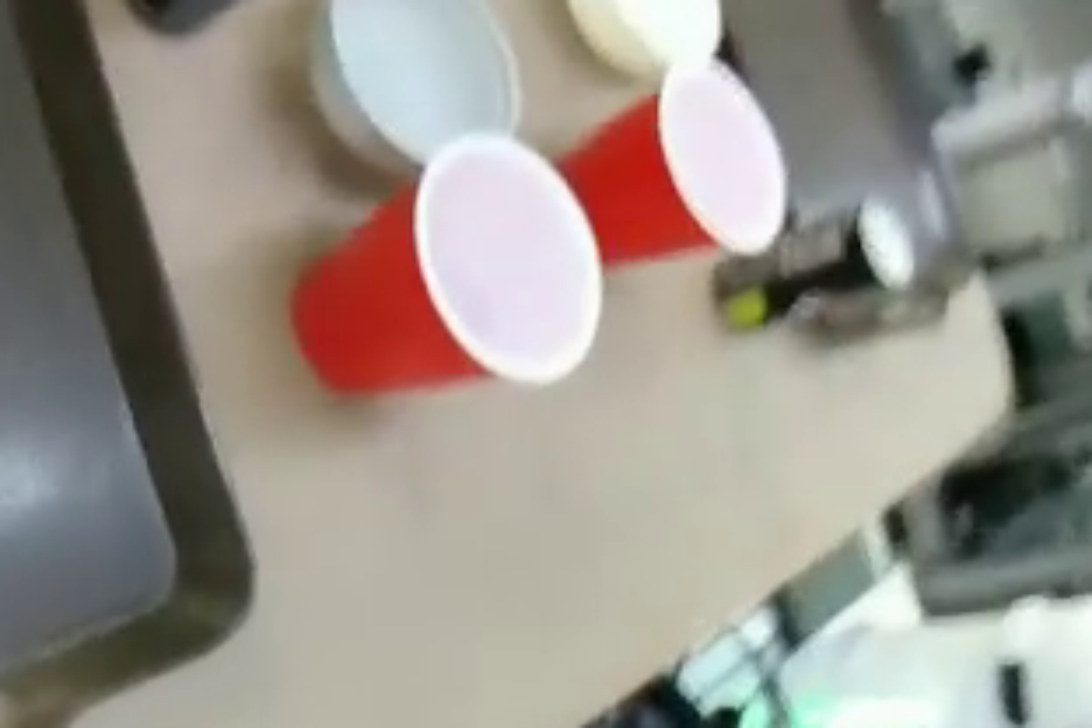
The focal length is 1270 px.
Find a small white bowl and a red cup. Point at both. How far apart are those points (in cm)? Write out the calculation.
Small white bowl: pixel (414, 75), depth ≈ 60.5 cm
Red cup: pixel (470, 278), depth ≈ 50.9 cm
Difference in the image plane ≈ 10.8 cm
Depth difference = 60.5 - 50.9 = 9.6 cm
Distance = sqrt(difference in the image plane^2 + depth difference^2) = sqrt(10.8^2 + 9.6^2) = 14.4 cm
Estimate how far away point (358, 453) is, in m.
0.556
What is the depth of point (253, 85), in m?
0.561
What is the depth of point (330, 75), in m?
0.546
